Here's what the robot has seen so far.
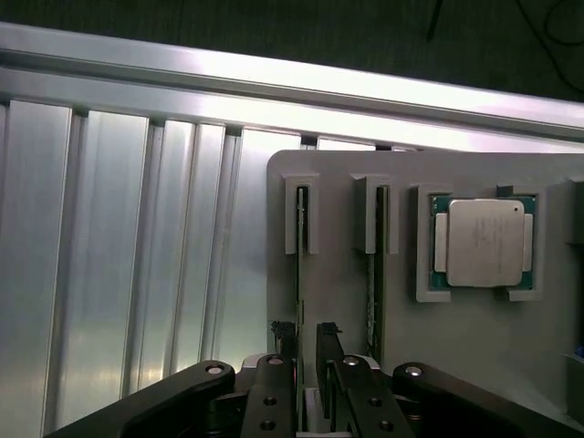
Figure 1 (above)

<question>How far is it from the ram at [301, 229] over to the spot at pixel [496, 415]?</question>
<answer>0.100 meters</answer>
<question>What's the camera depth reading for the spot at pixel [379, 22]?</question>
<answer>1.019 meters</answer>
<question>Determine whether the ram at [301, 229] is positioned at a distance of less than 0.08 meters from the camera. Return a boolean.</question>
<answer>false</answer>
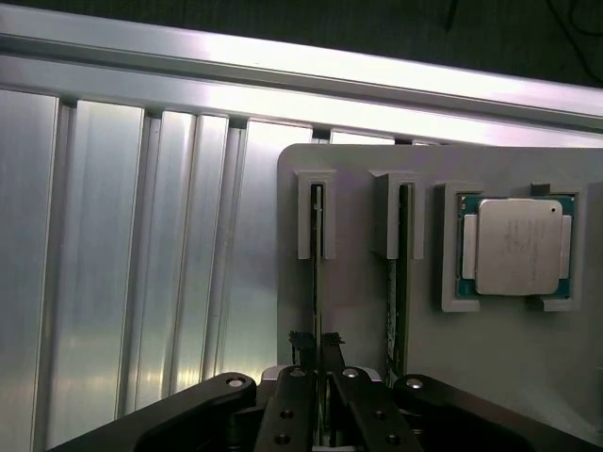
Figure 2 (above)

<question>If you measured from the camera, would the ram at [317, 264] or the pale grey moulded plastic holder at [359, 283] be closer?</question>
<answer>the ram</answer>
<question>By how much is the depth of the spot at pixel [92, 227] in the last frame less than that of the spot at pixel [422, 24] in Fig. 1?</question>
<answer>0.849 meters</answer>
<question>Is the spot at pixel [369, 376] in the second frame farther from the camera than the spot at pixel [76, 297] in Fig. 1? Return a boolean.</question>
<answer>false</answer>
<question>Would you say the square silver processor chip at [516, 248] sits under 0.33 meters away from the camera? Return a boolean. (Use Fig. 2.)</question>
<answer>true</answer>
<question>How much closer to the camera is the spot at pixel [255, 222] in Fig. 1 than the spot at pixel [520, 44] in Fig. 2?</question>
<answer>0.827 meters</answer>
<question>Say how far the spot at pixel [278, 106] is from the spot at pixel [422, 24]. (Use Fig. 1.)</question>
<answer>1.053 meters</answer>
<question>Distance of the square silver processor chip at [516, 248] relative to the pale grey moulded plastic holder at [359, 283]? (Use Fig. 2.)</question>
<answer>0.070 meters</answer>
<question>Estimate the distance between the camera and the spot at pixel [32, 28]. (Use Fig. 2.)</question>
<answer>0.168 meters</answer>
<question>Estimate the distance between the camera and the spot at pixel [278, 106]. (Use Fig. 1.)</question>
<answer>0.190 meters</answer>
